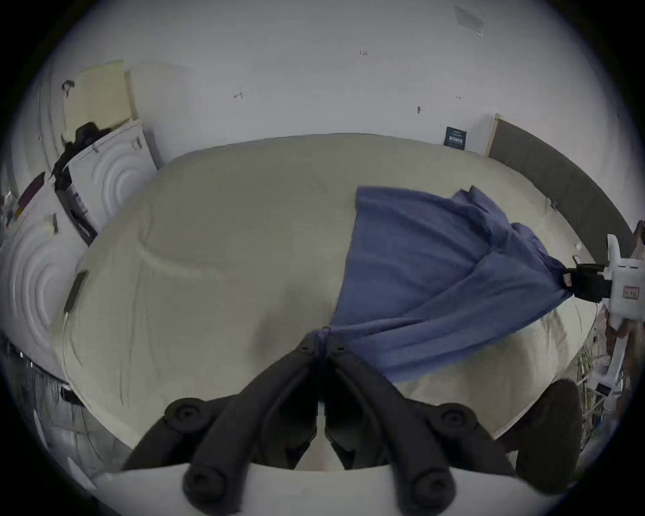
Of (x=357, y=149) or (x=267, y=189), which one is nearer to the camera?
(x=267, y=189)

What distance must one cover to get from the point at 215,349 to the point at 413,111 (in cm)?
129.5

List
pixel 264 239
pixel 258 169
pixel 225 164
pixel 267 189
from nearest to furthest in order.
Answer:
1. pixel 264 239
2. pixel 267 189
3. pixel 258 169
4. pixel 225 164

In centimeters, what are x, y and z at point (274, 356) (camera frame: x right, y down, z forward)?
(-5.1, 10.4, 18.2)

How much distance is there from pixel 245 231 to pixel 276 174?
236mm

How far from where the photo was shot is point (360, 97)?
75.2 centimetres

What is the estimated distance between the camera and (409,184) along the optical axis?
1.413 feet

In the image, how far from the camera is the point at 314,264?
0.261 m

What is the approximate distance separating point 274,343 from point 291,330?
0.024 meters

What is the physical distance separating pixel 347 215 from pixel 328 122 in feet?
2.759

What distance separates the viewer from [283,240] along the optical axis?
29.4 centimetres

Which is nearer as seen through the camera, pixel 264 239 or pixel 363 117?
pixel 264 239

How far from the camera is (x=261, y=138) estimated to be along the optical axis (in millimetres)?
891

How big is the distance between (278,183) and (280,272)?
0.266 meters

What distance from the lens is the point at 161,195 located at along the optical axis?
1.527 ft

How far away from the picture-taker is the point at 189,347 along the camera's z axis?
179mm

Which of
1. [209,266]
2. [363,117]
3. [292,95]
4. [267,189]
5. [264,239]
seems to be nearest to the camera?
[209,266]

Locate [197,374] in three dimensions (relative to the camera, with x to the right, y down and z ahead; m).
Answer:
(-0.142, 0.131, 0.160)

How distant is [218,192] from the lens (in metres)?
0.419

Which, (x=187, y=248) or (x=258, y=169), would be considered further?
(x=258, y=169)

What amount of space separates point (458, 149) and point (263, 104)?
1.156 m

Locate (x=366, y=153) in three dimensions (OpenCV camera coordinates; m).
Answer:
(0.152, -0.375, 0.599)

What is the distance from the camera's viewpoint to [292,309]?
0.716 feet
